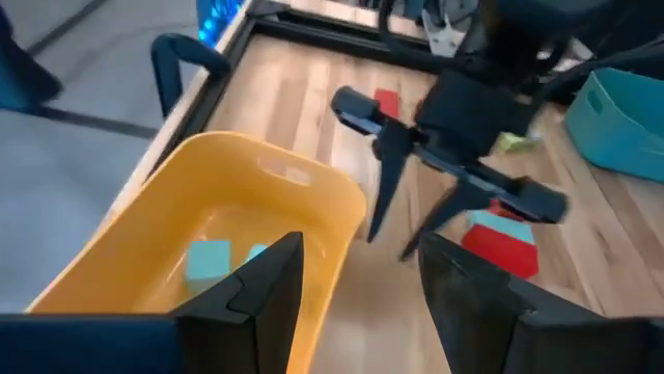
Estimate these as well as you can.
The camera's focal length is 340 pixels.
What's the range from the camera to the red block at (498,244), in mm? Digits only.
307
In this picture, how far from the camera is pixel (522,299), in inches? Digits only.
2.5
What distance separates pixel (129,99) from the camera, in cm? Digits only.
151.2
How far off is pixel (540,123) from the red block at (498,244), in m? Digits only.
0.299
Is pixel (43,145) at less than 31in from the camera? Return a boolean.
False
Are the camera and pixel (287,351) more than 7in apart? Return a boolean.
False
